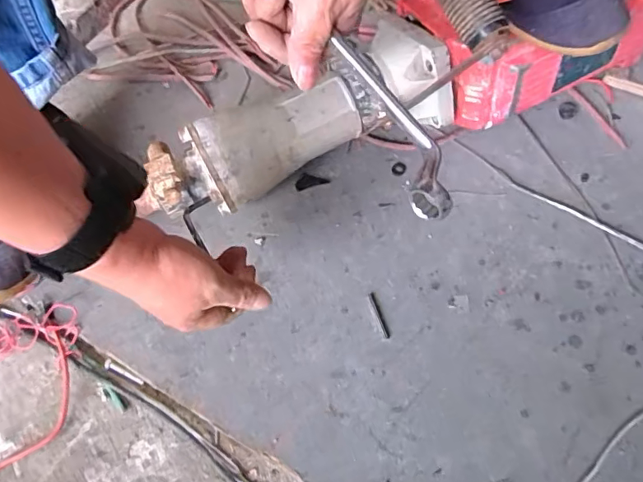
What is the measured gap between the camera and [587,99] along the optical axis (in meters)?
0.571

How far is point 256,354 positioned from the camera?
1.525 feet

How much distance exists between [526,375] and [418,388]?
0.094 m

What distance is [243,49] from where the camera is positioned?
2.145 feet

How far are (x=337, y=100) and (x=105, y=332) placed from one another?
32.1 cm

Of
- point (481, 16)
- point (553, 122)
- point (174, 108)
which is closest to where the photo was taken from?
point (481, 16)

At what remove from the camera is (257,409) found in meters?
0.439

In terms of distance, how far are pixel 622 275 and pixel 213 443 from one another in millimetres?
410

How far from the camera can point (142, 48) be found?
68.4 centimetres

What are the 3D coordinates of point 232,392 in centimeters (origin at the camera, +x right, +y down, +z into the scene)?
(-8.0, 13.7, 44.9)

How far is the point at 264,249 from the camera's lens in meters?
0.515

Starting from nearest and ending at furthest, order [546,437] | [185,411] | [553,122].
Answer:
[546,437] < [185,411] < [553,122]

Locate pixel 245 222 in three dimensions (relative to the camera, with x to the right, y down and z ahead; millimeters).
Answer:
(-81, -20, 534)

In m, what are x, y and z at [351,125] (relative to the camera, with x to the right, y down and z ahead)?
(0.031, -0.117, 0.506)

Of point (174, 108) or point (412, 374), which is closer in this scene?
point (412, 374)

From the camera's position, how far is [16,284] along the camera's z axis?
0.434m

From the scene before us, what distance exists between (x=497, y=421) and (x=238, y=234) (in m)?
0.307

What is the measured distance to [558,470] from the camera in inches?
15.56

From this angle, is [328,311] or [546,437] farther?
[328,311]

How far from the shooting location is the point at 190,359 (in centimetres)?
46.7

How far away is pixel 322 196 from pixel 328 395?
0.212 metres

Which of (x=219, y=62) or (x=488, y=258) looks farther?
(x=219, y=62)

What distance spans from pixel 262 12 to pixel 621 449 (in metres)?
0.420
